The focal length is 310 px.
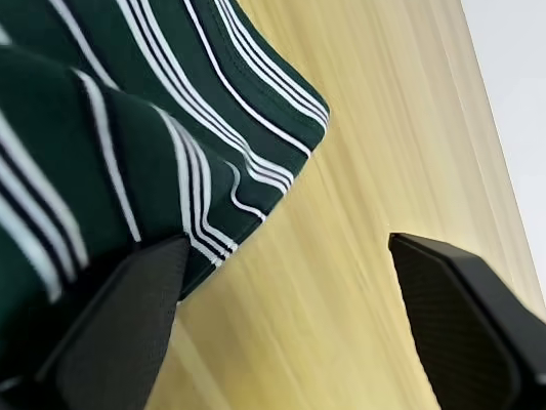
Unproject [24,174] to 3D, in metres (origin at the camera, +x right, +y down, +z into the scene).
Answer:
(-0.052, -0.006, 0.069)

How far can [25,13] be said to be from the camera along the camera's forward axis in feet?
0.251

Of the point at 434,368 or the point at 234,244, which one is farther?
the point at 234,244

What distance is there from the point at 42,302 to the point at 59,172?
1.12 inches

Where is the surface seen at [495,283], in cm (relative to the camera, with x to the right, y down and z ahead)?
(4.6, 1.6, 6.1)

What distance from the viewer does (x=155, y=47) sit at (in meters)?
0.101

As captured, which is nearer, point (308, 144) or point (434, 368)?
point (434, 368)

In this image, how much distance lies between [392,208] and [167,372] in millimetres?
170

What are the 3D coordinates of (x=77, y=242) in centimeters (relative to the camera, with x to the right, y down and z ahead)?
(-4.5, 0.9, 7.5)

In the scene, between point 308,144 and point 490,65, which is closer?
point 308,144

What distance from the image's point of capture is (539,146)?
0.489m

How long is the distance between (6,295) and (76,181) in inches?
1.06

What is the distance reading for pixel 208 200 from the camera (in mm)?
107

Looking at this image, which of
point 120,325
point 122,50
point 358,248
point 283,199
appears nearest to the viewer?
point 120,325

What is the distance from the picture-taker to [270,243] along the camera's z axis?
12.8cm

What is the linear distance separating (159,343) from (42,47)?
0.079 metres

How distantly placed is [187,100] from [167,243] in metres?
0.051

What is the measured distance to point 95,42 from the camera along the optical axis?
0.088 meters

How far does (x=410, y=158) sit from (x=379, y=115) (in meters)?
0.048

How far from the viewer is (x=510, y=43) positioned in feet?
1.548

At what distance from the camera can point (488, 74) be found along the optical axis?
50.4 cm

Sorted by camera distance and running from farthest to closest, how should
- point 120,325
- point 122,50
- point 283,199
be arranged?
point 283,199
point 122,50
point 120,325

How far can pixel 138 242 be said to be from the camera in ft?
0.278
